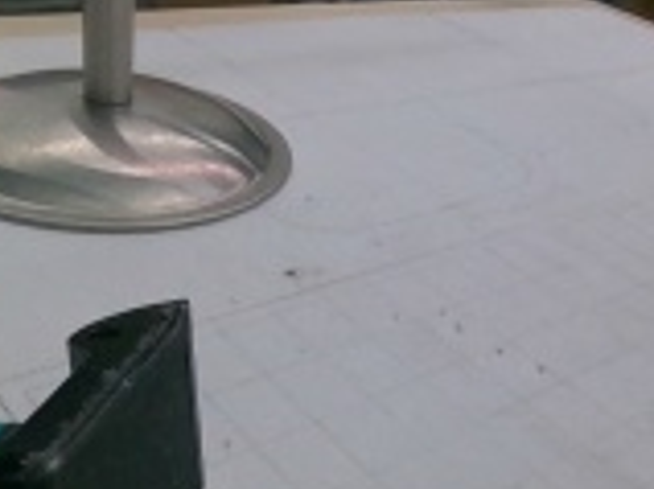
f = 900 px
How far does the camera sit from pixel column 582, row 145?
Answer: 45.6 cm
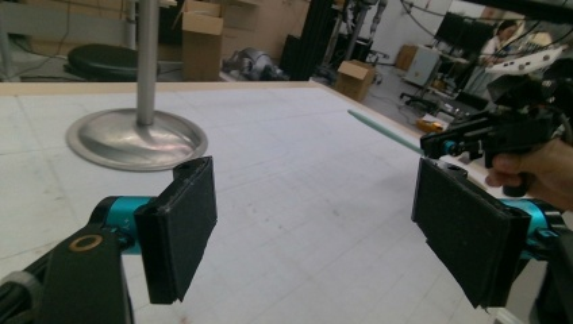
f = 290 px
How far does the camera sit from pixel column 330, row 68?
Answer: 358.7 cm
